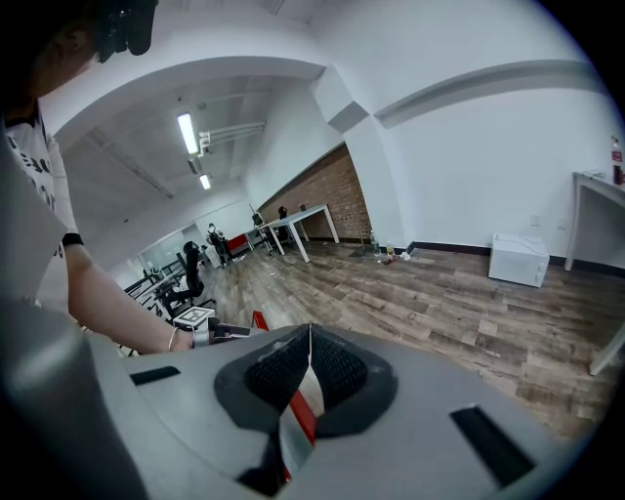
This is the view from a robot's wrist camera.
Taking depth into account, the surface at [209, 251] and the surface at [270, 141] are 4.38 m apart.
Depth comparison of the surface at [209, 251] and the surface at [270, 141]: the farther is the surface at [209, 251].
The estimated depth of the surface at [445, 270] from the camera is 1.02 m.
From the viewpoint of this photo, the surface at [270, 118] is 2.18 m away.
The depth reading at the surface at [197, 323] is 0.21 m.
